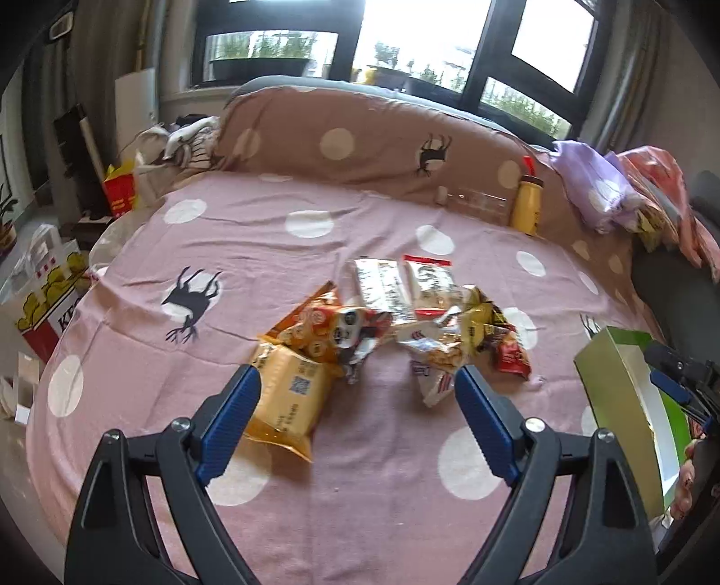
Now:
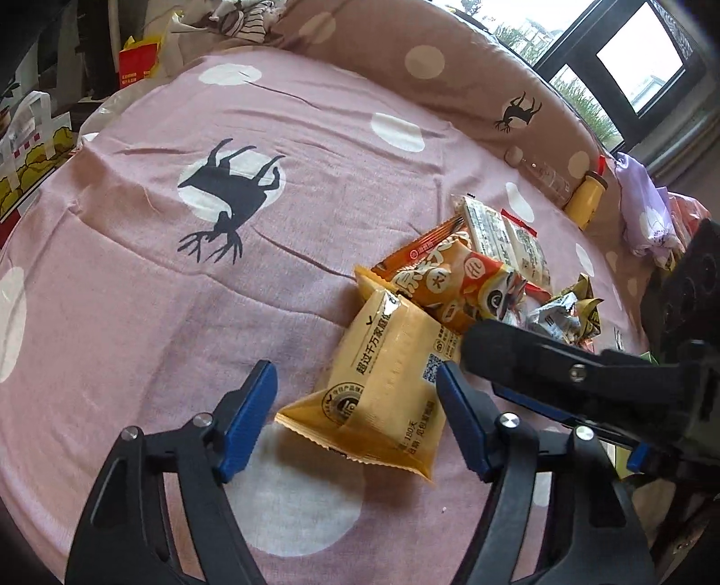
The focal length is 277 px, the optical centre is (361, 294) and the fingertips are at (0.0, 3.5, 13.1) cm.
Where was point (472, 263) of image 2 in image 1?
[315, 314]
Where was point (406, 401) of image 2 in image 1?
[277, 403]
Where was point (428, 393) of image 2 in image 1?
[294, 399]
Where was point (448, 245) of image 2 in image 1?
[310, 306]
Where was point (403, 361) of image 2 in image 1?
[275, 381]
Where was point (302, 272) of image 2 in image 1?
[231, 343]
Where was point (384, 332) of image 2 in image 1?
[264, 366]
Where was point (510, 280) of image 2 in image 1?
[352, 317]
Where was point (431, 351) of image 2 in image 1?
[295, 374]
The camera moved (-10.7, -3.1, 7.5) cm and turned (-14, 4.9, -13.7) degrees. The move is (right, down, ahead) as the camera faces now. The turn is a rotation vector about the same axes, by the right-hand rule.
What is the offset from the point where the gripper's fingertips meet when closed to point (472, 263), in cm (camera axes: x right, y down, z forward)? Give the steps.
In image 1: (315, 314)
Lens distortion: small
Without the rotation = (315, 314) rotated by (14, -4.9, 13.7) degrees = (294, 231)
Shift in x = 294 - 472 = -178 px
Pixels from centre = 294 - 361 = -67 px
Depth = (focal length · move right - pixels from centre · move ahead) / shift = (277 · (-10.7) - (-67) · 7.5) / (-178) = (-2963.9 - (-502.5)) / (-178) = -2461.4 / (-178) = 13.8 cm
Right of the camera ≈ 5.9 cm
Down from the camera ≈ -1.6 cm
Offset = (right, down, depth) - fingertips = (5.9, -1.6, 13.8) - (0.0, 3.5, 13.1) = (5.9, -5.1, 0.7) cm
Between the fingers? no
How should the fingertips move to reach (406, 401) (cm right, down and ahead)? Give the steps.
In image 1: (277, 403)
Lens distortion: too large to triangulate
Depth by eye ≈ 11.1 cm
Right of the camera ≈ 1.9 cm
Down from the camera ≈ 4.6 cm
Offset = (right, down, depth) - fingertips = (1.9, 4.6, 11.1) - (0.0, 3.5, 13.1) = (1.9, 1.1, -2.0) cm
Between the fingers? yes
